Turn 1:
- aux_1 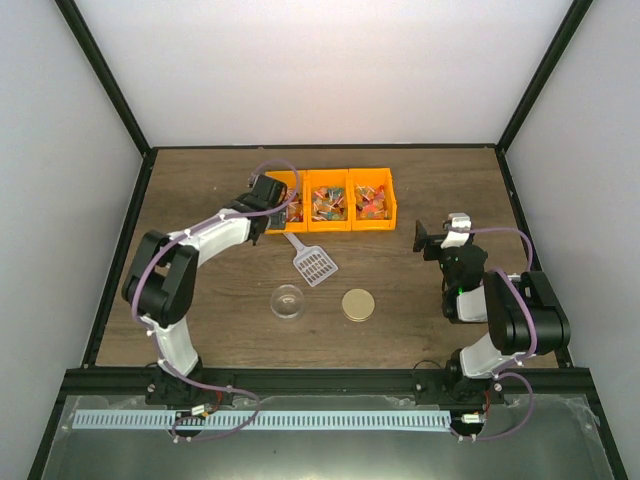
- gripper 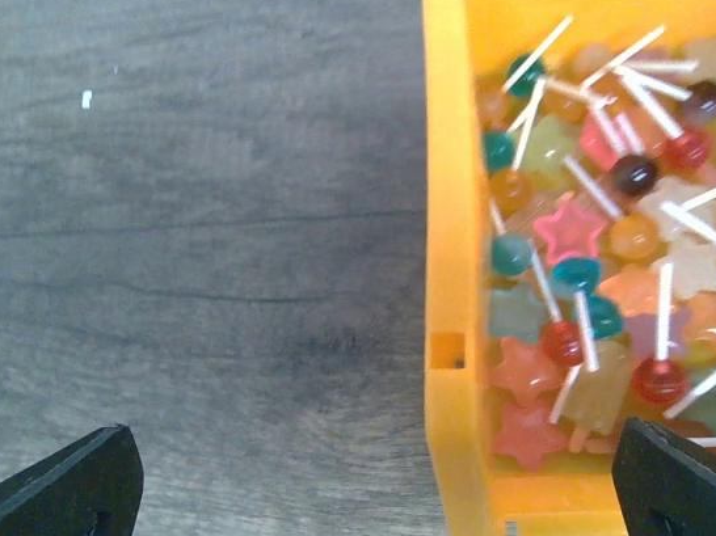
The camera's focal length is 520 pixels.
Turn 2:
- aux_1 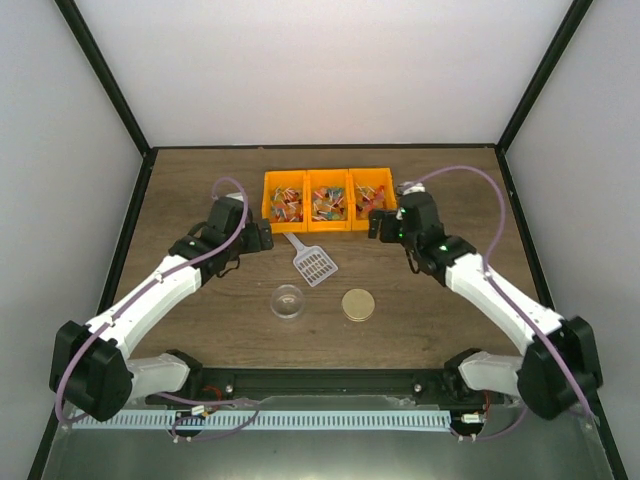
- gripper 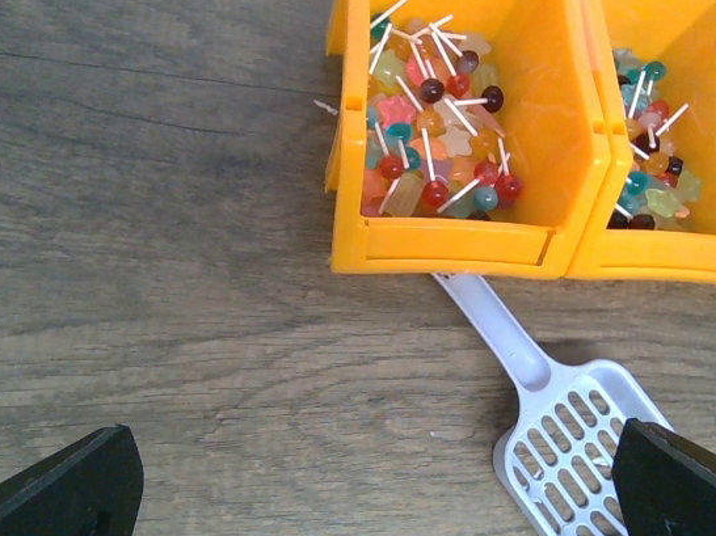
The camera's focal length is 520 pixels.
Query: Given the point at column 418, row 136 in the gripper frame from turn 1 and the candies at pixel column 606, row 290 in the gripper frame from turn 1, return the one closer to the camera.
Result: The candies at pixel column 606, row 290 in the gripper frame from turn 1 is closer.
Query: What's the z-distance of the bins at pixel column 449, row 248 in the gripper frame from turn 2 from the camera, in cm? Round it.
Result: About 24 centimeters from the camera.
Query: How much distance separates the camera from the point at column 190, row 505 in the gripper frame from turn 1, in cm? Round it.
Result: Close to 18 centimeters.
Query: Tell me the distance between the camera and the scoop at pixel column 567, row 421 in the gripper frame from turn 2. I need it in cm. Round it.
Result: I'd estimate 27 centimeters.
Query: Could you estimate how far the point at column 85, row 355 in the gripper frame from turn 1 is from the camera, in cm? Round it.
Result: That's 21 centimeters.
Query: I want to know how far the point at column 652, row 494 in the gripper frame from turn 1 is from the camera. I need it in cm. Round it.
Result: Somewhere near 8 centimeters.
